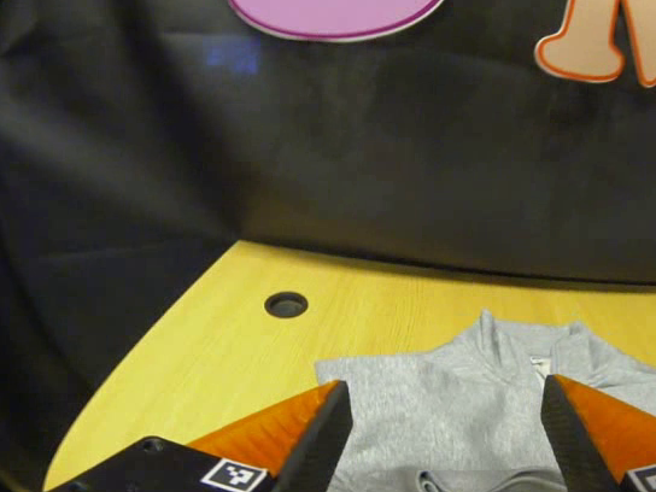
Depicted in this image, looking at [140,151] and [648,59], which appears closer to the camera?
[648,59]

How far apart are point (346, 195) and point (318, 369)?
24.6 centimetres

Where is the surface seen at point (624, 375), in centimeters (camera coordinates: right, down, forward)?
(28.9, 16.5, 29.1)

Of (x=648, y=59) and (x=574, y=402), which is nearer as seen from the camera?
(x=574, y=402)

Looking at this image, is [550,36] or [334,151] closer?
[550,36]

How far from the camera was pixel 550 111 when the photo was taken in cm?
33.9

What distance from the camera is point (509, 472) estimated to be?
0.21m

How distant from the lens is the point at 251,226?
0.54 m

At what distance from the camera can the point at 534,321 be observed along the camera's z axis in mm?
420

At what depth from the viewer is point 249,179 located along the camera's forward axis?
1.604ft

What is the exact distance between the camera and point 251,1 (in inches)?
13.31

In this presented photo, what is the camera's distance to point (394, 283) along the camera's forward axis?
486 millimetres

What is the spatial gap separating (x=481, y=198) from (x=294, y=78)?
0.27 meters

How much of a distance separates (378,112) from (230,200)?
24.3 centimetres

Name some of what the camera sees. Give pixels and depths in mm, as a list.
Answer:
- table (405, 320): 427 mm

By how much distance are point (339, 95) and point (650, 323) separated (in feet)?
1.74

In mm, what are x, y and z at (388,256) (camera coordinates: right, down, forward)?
(80, 15, 503)

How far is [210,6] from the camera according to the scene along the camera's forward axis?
1.139 feet
